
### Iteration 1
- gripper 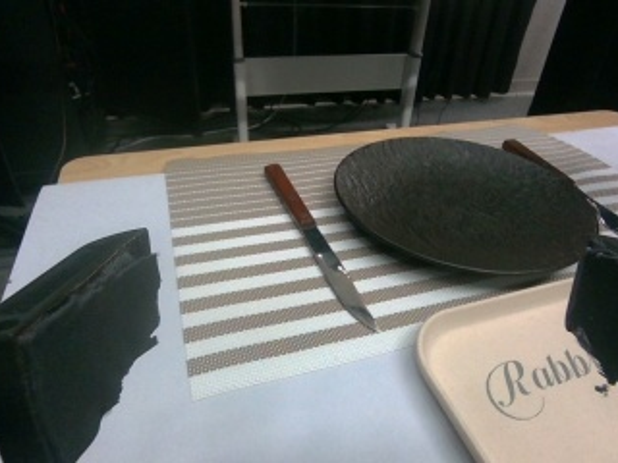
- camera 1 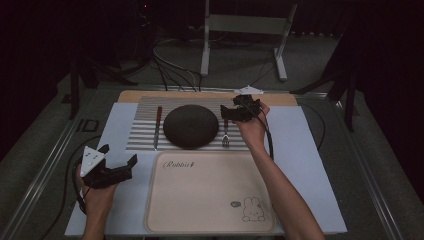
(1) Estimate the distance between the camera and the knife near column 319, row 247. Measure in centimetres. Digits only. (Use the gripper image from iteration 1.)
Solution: 30.4

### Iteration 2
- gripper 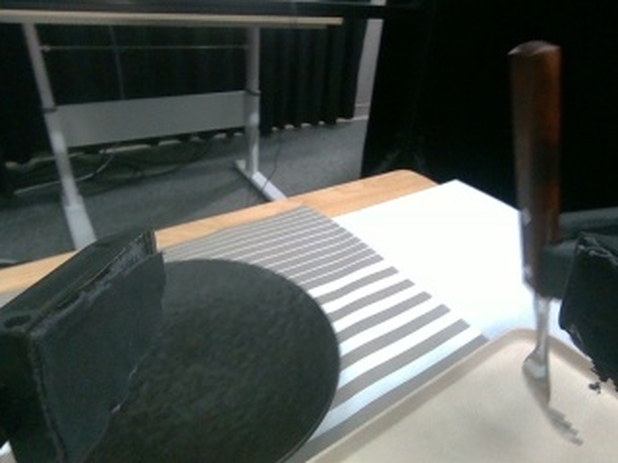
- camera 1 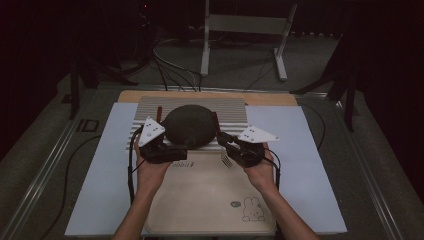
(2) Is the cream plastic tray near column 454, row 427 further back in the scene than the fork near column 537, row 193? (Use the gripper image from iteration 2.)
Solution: yes
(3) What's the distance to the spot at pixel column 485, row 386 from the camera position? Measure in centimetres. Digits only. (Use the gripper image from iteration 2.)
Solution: 31.4
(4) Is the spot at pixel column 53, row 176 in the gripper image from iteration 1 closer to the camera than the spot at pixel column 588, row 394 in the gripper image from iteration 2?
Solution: no
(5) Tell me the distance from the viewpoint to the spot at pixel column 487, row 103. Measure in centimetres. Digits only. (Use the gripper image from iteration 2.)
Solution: 117.1
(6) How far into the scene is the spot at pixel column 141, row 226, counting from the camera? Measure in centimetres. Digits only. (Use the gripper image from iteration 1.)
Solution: 32.6
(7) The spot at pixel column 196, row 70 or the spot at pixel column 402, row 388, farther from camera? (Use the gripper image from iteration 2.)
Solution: spot at pixel column 196, row 70
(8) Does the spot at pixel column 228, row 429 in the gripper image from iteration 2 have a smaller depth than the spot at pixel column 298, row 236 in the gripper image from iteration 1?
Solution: yes
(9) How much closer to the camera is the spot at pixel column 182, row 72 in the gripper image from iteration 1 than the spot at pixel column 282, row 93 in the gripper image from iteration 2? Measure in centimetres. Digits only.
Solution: 87.4
